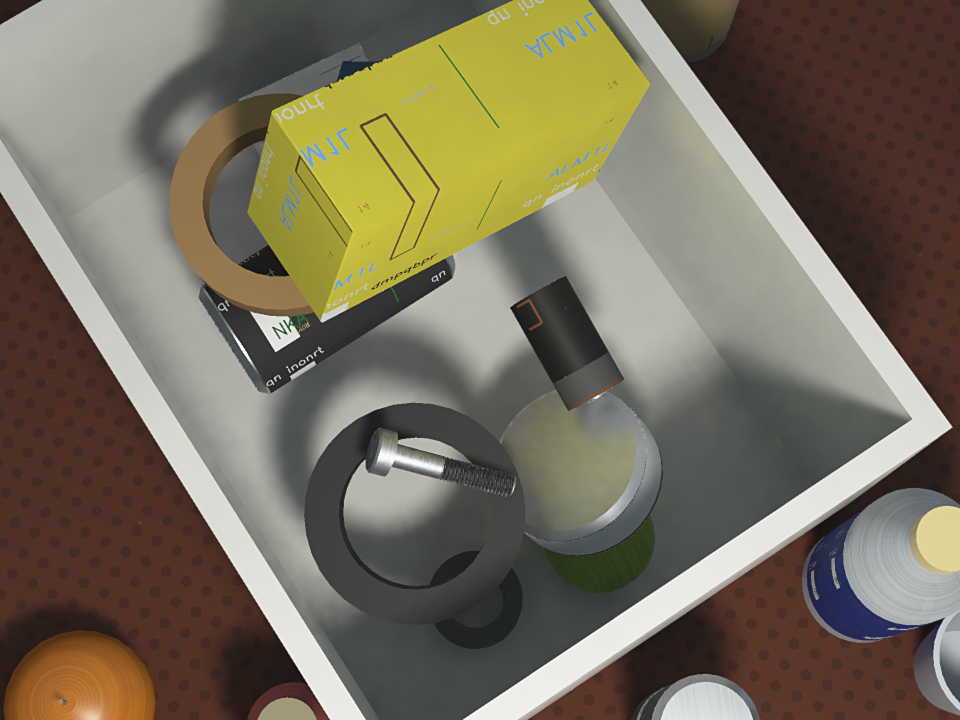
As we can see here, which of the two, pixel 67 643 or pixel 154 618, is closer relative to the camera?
pixel 67 643

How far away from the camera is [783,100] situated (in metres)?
1.061

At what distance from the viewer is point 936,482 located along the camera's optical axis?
3.307 ft

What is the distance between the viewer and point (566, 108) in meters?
0.803

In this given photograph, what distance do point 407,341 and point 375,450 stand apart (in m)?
0.176

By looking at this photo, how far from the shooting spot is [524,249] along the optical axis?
3.397 feet

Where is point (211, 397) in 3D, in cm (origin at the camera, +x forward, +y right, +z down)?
(101.4, -15.4, 2.1)

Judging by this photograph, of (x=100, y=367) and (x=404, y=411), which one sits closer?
(x=404, y=411)

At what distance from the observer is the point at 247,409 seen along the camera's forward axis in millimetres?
1012

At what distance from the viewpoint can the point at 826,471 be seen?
962 mm

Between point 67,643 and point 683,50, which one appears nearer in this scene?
point 67,643

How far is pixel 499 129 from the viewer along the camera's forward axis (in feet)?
2.590

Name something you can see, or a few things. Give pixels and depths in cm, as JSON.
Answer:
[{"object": "battery", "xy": [567, 343], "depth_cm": 88.8}]

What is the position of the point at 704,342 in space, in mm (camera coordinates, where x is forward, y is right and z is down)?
(1023, 130, -10)

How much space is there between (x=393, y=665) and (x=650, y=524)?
0.163 metres

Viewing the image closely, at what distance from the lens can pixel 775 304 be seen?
0.875 metres

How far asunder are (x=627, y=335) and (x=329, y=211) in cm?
30.5

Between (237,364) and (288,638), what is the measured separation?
0.283 m
